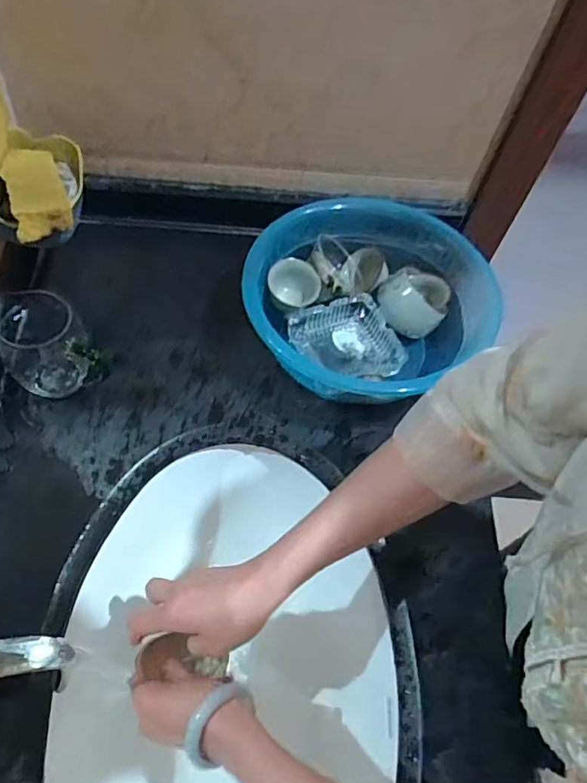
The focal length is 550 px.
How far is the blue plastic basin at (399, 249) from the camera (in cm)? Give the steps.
Endpoints: (241, 300), (503, 300)
Actual size ≈ 30.2 cm
Apparent size = 503 - 241 = 262 px
Depth = focal length × actual size / apparent size = 550 × 30.2 / 262 = 63.4 cm
